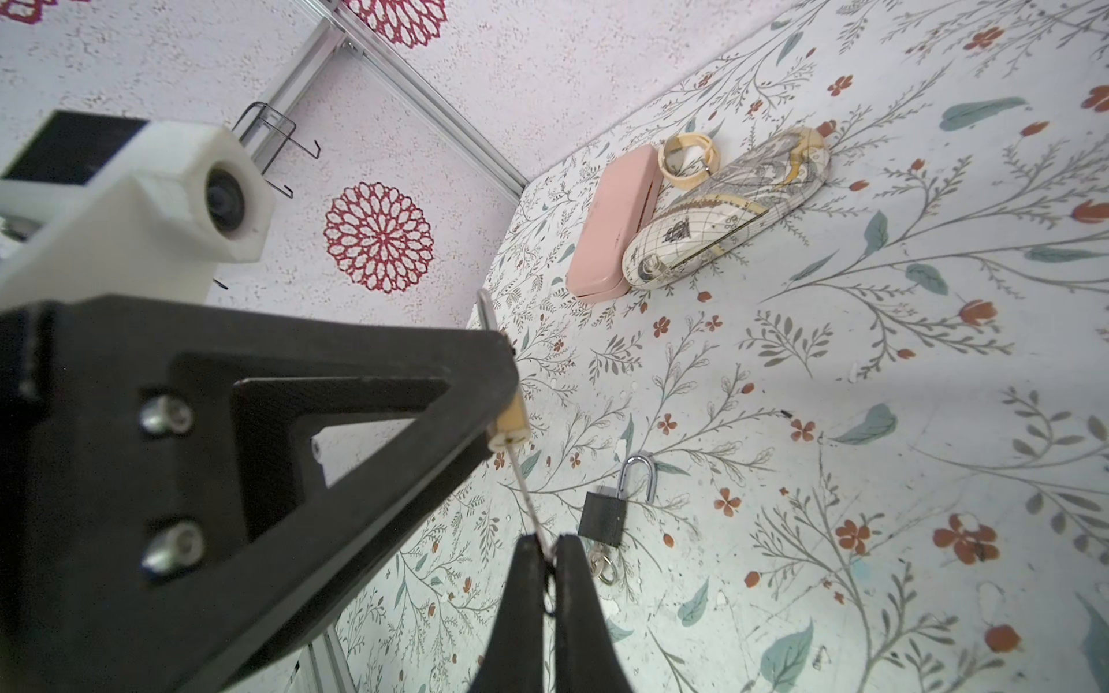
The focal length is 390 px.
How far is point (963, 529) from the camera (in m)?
0.150
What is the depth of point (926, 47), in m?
0.253
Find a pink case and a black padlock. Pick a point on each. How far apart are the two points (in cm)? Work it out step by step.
Pink case: pixel (613, 221), depth ≈ 38.3 cm
Black padlock: pixel (602, 517), depth ≈ 26.1 cm
Gap in the image plane ≈ 22.2 cm
Depth gap = 38.3 − 26.1 = 12.2 cm
Distance = √(gap in the image plane² + depth gap²) = √(22.2² + 12.2²) = 25.3 cm
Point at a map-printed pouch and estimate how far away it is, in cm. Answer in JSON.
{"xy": [726, 209], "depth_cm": 27.1}
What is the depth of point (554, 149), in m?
0.696
